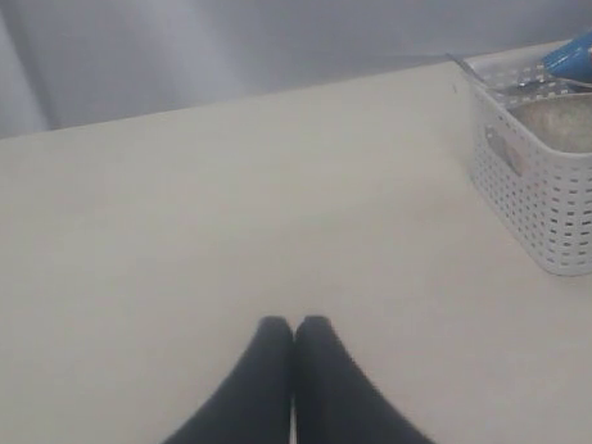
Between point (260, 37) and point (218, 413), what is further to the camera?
point (260, 37)

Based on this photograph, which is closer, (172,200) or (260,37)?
(172,200)

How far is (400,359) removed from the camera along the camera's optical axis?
14.58 inches

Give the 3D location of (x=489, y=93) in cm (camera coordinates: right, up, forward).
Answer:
(14.5, 9.7, 47.3)

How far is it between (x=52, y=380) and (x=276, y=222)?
0.20 m

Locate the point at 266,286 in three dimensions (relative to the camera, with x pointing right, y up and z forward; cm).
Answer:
(-2.0, -4.5, 43.9)

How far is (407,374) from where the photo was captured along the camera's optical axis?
1.187 feet

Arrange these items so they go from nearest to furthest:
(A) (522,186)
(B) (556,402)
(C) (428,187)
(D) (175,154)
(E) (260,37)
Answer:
(B) (556,402) < (A) (522,186) < (C) (428,187) < (D) (175,154) < (E) (260,37)

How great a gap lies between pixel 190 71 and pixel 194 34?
46 mm

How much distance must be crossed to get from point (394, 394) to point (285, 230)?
17.6 centimetres

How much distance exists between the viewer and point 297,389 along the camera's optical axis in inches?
3.78

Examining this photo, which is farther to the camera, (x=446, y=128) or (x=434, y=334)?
(x=446, y=128)

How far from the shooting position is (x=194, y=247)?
48.9 cm

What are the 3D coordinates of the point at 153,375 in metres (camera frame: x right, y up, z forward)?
(-0.086, -0.093, 0.387)

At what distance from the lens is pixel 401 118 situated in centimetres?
61.7

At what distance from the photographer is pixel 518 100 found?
465 mm

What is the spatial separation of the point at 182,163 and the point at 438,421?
36.1cm

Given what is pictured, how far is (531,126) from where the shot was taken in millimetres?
437

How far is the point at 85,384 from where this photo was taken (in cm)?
38.8

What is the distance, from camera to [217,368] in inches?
15.11

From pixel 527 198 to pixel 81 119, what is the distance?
55.2 centimetres

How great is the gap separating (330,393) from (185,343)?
0.33 metres

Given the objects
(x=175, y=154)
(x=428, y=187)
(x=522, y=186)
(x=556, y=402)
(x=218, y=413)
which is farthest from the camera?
(x=175, y=154)
